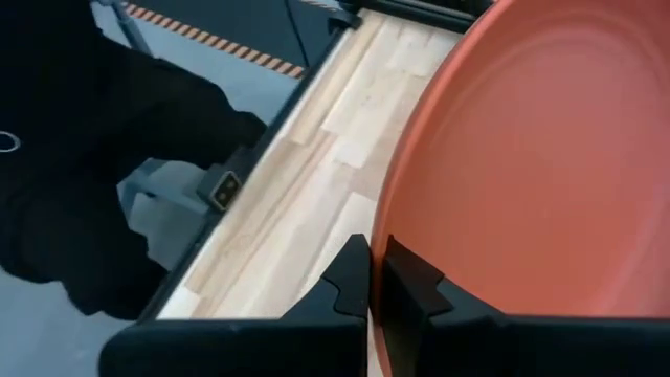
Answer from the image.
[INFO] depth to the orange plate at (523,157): 4.8 inches
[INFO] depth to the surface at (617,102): 5.0 inches
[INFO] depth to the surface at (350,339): 1.3 inches
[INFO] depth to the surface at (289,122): 20.2 inches
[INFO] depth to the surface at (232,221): 17.5 inches
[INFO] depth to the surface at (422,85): 20.8 inches
